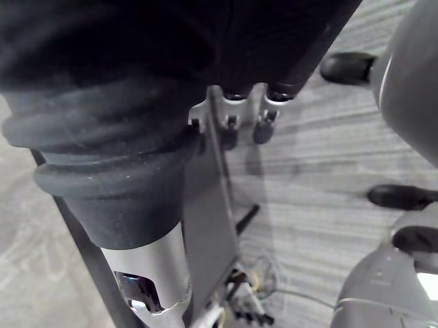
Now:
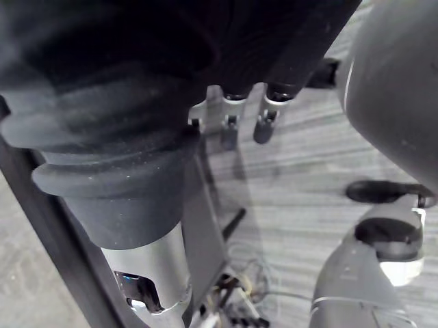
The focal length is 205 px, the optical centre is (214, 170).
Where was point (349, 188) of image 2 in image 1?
[371, 192]
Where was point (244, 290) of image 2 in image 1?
[251, 286]
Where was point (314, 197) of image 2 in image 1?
[333, 198]
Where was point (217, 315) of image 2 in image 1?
[222, 307]
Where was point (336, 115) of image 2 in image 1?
[366, 114]
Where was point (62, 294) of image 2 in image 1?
[84, 277]
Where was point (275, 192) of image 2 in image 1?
[292, 190]
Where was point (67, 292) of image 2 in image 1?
[88, 276]
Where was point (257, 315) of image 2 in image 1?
[262, 311]
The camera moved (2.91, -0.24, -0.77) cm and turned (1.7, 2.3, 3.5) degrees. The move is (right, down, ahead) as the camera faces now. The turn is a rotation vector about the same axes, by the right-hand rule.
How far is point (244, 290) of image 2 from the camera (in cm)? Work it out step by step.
Match in image 1: (251, 286)
Lens distortion: small
With the camera's turn undone = (251, 286) rotated by (-1.7, -2.3, -3.5) degrees = (250, 291)
Shift in x = 250 − 244 = 6 px, too small to triangulate
Estimated depth ≈ 93.2 cm
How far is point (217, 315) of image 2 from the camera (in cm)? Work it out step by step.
Match in image 1: (222, 307)
Lens distortion: small
With the camera's turn undone = (222, 307) rotated by (-1.7, -2.3, -3.5) degrees = (223, 315)
Shift in x = 223 − 217 = 6 px, too small to triangulate
Estimated depth ≈ 90.1 cm
